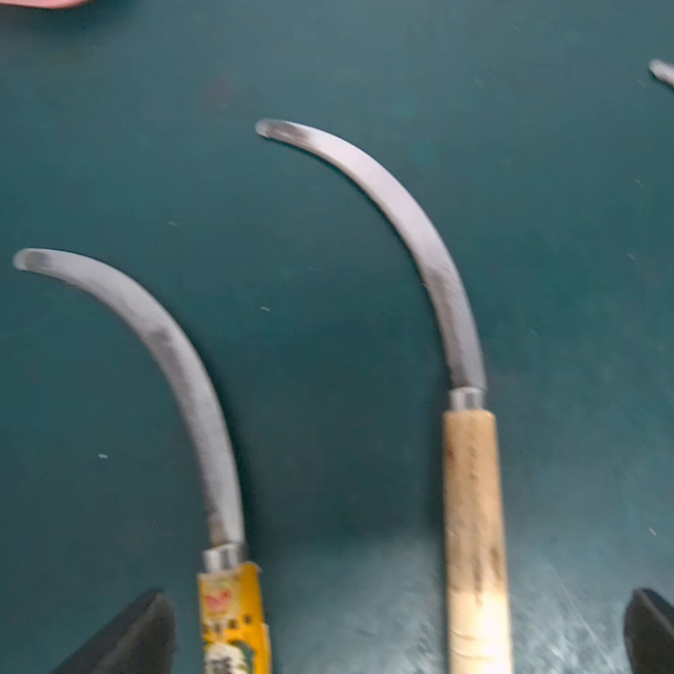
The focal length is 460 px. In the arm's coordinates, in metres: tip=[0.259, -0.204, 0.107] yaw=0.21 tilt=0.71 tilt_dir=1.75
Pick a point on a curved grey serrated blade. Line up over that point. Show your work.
Curved grey serrated blade: at (378, 184)
Going straight down, the gripper lands at: (391, 557)
Gap right in the image ~ -0.007 m
Gap up in the image ~ 0.157 m
Image right, in the arm's axes = (cos(yaw), sin(yaw)) = (cos(0.21), sin(0.21)) = (0.978, 0.208)
Image up, in the arm's axes = (-sin(yaw), cos(yaw)) = (-0.208, 0.978)
Move = gap right * image right + gap up * image up = -0.007 * (0.978, 0.208) + 0.157 * (-0.208, 0.978) = (-0.040, 0.152) m
New position = tip + move = (0.259, -0.204) + (-0.040, 0.152) = (0.219, -0.052) m
Distance to move = sqrt((-0.040)**2 + 0.152**2) = 0.157 m
Lined up to begin with (within 0.02 m)? 0.157 >= 0.02, so no
